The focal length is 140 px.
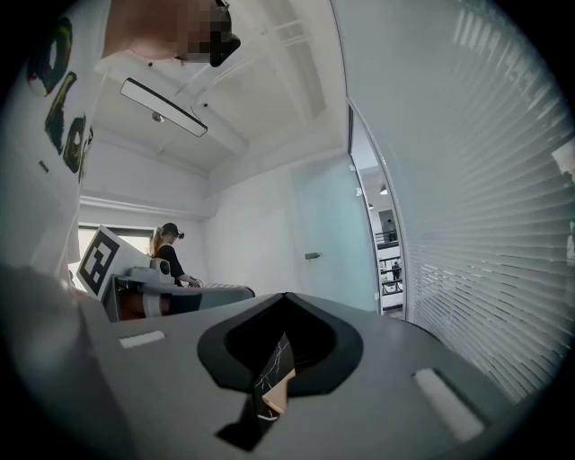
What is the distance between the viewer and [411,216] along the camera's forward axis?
57.8cm

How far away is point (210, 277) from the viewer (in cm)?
249.2

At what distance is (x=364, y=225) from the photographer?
1.638 meters

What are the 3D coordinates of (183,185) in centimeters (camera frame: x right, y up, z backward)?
(-216.2, 85.8, -234.8)

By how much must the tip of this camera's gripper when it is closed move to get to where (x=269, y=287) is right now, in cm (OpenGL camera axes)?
(-29.5, -91.0, -191.9)

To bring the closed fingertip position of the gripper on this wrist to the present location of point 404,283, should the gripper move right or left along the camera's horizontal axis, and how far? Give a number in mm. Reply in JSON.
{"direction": "right", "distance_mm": 764}

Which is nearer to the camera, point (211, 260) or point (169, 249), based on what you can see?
point (169, 249)

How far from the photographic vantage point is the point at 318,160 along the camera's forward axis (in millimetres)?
1922

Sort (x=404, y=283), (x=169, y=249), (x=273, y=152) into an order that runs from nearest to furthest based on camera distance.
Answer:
1. (x=404, y=283)
2. (x=169, y=249)
3. (x=273, y=152)

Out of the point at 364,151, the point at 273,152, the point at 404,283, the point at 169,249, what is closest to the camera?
the point at 404,283

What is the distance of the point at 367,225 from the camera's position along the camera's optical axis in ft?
5.322

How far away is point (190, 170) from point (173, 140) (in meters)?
0.775

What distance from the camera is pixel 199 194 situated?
2670mm

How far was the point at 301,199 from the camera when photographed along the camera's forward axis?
1.958 m

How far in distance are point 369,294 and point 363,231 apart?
2.763ft

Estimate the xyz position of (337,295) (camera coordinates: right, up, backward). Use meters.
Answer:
(0.663, -0.922, -1.666)

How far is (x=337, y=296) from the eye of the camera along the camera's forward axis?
1.665 metres

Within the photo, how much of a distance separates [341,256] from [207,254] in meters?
2.578

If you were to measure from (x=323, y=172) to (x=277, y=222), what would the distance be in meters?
1.015

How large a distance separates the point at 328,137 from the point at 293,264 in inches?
80.79

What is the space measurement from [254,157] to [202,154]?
3.815 feet

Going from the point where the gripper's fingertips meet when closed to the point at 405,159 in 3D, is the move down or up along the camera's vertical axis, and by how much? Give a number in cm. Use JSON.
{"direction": "up", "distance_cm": 38.7}

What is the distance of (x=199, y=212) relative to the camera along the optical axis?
2479 millimetres

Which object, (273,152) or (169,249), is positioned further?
(273,152)

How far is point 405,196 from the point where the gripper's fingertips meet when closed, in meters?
0.851

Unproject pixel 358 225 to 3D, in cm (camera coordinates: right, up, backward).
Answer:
(92.4, 2.4, -166.2)
